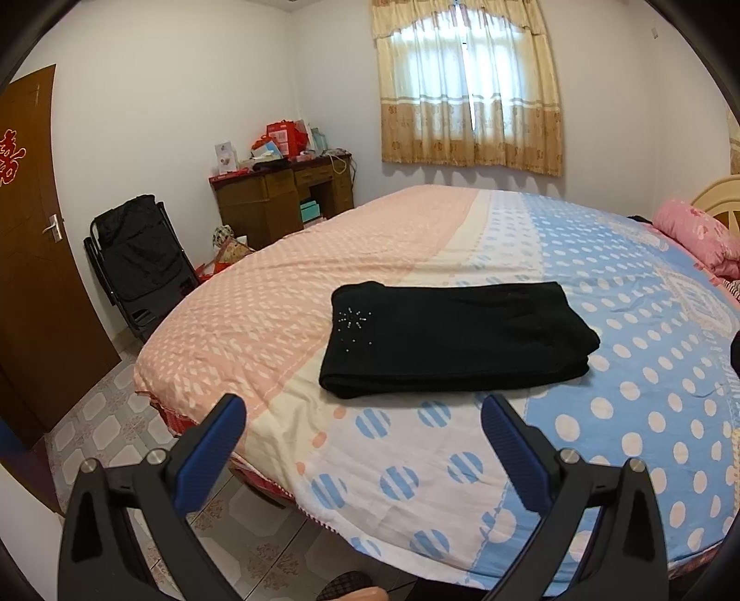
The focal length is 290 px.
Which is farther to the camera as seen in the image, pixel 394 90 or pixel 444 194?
pixel 394 90

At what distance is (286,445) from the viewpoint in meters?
0.21

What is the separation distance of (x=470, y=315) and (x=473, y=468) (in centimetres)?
17.0

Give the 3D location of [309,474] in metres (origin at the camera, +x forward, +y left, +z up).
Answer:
(0.192, 0.040, -0.123)

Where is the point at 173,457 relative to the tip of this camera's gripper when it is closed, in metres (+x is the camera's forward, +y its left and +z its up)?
(-0.070, 0.054, -0.006)

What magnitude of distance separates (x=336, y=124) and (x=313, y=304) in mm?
2581

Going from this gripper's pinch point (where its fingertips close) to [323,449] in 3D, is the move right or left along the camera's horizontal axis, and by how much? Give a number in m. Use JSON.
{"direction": "left", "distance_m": 0.030}

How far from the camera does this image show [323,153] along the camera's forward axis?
214.9 cm

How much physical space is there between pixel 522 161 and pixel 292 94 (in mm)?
2197

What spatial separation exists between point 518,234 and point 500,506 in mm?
675

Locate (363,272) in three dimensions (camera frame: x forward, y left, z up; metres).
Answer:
(0.475, -0.004, 0.072)

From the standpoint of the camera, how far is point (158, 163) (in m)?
1.34

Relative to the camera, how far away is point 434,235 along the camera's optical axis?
0.64 metres

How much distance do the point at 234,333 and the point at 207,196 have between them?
1.97 meters

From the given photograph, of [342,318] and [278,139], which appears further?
[278,139]

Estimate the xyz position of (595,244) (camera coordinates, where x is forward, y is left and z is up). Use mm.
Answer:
(577, -658, 199)

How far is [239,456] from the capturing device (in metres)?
0.21

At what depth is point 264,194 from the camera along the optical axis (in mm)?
1648

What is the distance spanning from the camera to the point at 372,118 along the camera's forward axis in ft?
6.81

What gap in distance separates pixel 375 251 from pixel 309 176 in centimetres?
175.3

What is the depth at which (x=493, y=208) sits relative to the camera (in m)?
0.89

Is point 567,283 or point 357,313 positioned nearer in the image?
point 357,313

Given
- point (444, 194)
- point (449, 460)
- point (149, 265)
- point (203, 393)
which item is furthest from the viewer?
point (149, 265)

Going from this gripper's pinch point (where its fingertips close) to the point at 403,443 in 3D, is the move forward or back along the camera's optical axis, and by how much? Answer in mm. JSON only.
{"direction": "forward", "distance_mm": 85}

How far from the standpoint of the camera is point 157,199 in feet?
4.70

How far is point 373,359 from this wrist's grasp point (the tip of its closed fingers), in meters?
0.13

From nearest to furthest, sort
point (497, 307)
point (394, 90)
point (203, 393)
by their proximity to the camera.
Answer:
point (203, 393) < point (497, 307) < point (394, 90)
